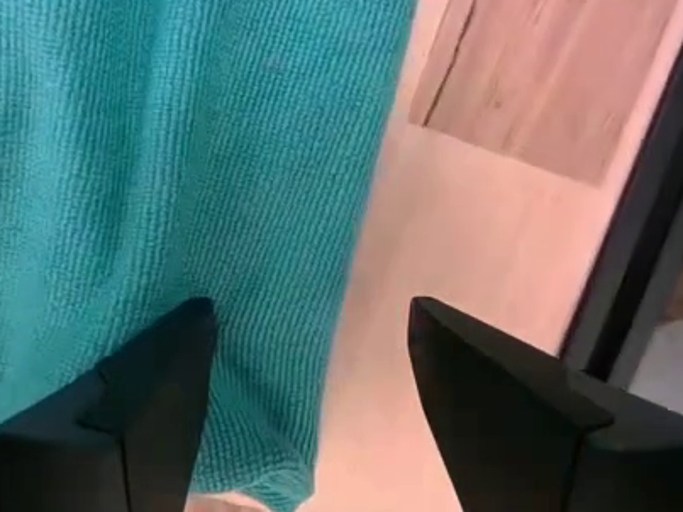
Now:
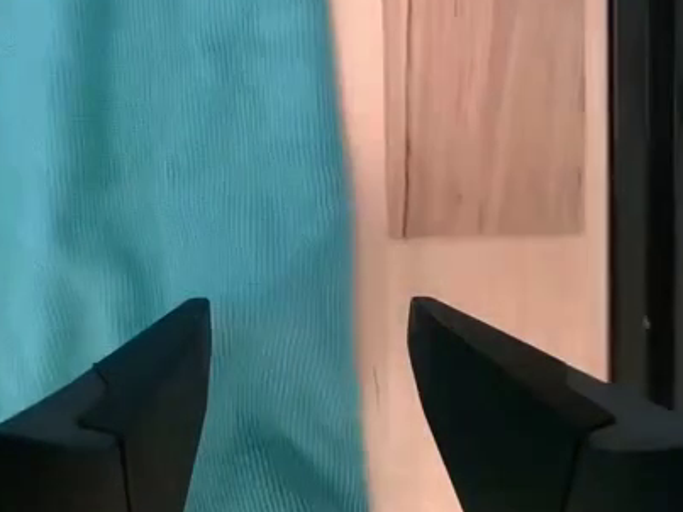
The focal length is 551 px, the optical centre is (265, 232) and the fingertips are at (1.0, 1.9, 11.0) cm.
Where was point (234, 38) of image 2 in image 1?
out of view
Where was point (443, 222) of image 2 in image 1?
[471, 123]
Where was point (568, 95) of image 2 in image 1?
[644, 39]
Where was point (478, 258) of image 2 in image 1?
[493, 172]
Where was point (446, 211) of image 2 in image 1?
[479, 111]
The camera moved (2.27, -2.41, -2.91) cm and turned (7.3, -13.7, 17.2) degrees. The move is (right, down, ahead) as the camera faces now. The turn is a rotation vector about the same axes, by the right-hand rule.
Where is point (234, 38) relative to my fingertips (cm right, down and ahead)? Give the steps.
In image 1: out of view, so can't triangulate
Depth ≈ 14.6 cm
Right of the camera = (x - centre x) × depth / focal length = (234 - 265) × 14.6 / 551 = -0.8 cm
Down from the camera = (y - centre y) × depth / focal length = (38 - 232) × 14.6 / 551 = -5.1 cm
From the fingertips = (right, down, depth) - fingertips = (-0.8, -5.1, 14.6) - (1.0, 1.9, 11.0) = (-1.8, -7.0, 3.6) cm
Is that point where the fingertips would close? no
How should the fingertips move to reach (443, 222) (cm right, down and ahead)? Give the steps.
In image 1: (471, 123)
Lens distortion: small
Corrected for the turn = (471, 123) rotated by (-7.3, 13.7, -17.2) degrees = (592, 103)
Shift in x = 592 - 443 = 149 px
Pixels from centre = 592 - 265 = 327 px
Depth = (focal length × move right - pixels from centre × move ahead) / shift = (551 × 2.27 - 327 × (-2.91)) / 149 = (1250.77 - (-951.57)) / 149 = 2202.34 / 149 = 14.8 cm
Right of the camera = (x - centre x) × depth / focal length = (443 - 265) × 14.8 / 551 = 4.8 cm
Down from the camera = (y - centre y) × depth / focal length = (222 - 232) × 14.8 / 551 = -0.3 cm
From the fingertips = (right, down, depth) - fingertips = (4.8, -0.3, 14.8) - (1.0, 1.9, 11.0) = (3.8, -2.2, 3.8) cm
Is that point where the fingertips would close? no
